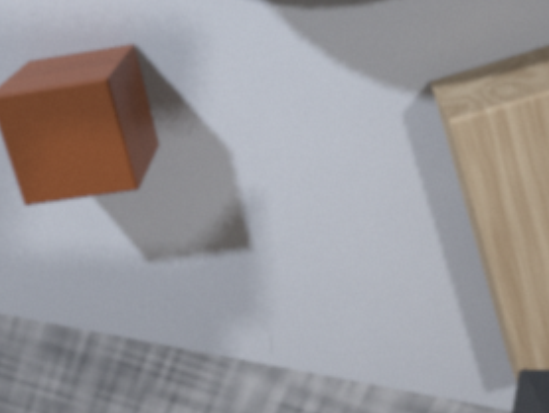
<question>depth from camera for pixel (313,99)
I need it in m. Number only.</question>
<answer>0.237</answer>
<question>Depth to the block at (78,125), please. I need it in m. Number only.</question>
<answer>0.207</answer>
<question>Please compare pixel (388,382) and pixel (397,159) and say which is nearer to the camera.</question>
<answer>pixel (397,159)</answer>
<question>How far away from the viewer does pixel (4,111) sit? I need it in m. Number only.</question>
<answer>0.206</answer>
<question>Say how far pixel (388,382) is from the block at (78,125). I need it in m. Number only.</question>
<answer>0.153</answer>
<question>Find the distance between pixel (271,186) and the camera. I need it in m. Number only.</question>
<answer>0.252</answer>
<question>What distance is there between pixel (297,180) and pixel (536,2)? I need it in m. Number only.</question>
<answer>0.092</answer>
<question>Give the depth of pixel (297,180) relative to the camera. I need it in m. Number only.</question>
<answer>0.250</answer>
